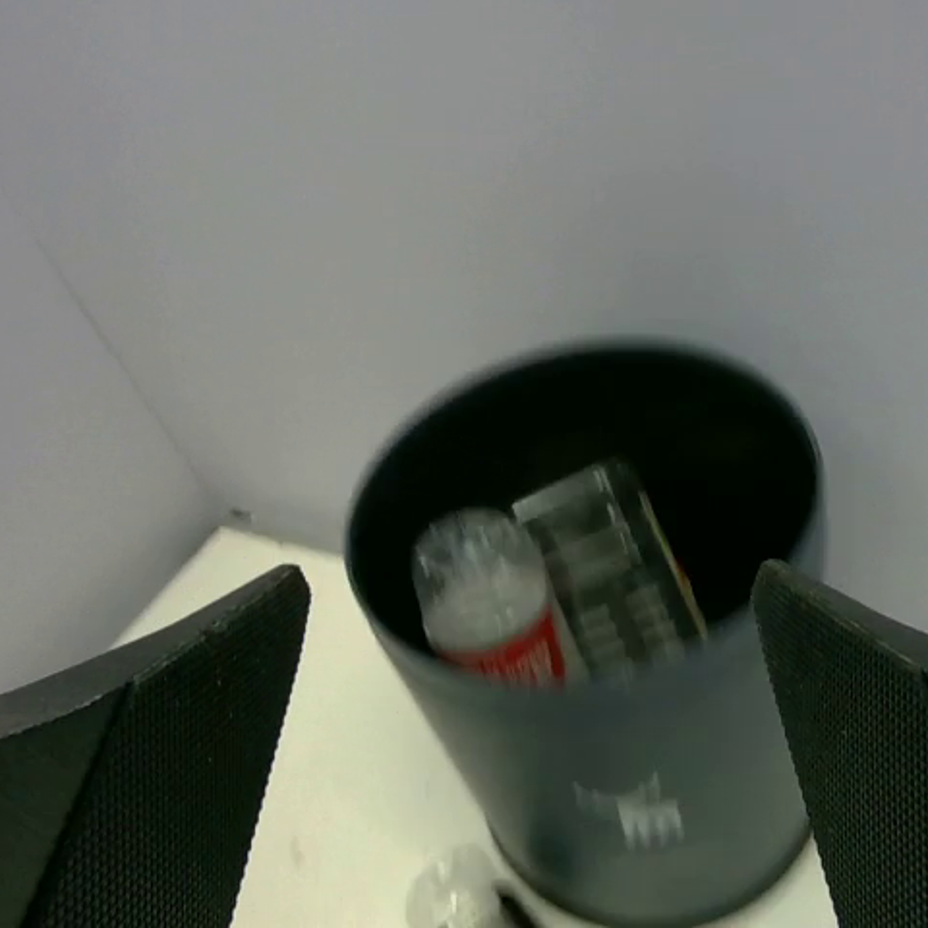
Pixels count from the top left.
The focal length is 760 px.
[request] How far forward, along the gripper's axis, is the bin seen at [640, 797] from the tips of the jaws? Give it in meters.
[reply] 0.014 meters
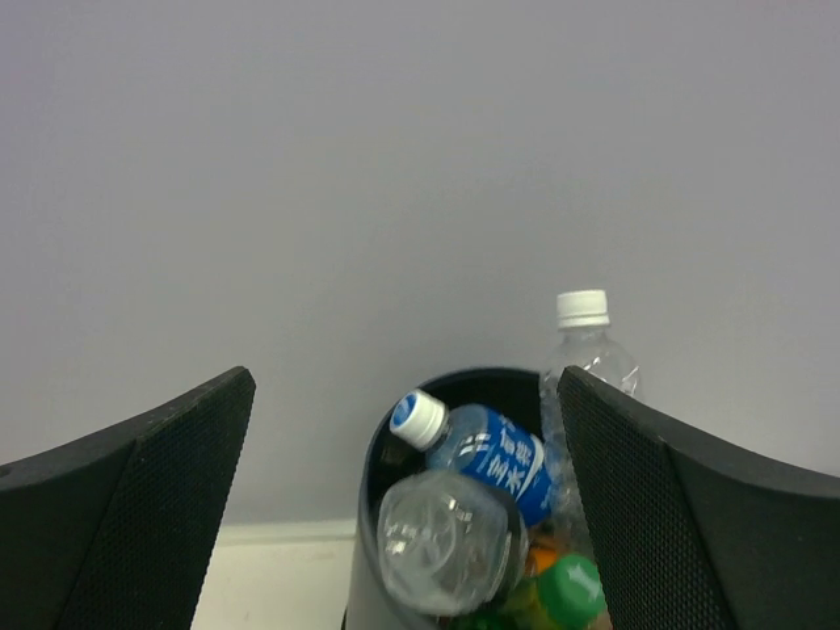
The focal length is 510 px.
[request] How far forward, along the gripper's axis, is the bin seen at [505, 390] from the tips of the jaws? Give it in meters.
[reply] 0.155 meters
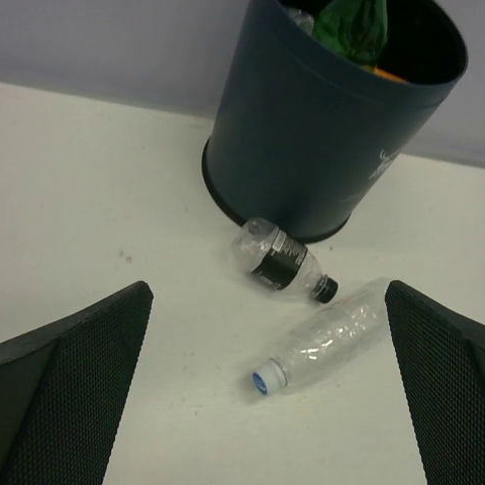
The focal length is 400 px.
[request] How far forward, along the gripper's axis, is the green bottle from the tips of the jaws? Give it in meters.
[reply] 0.261 meters
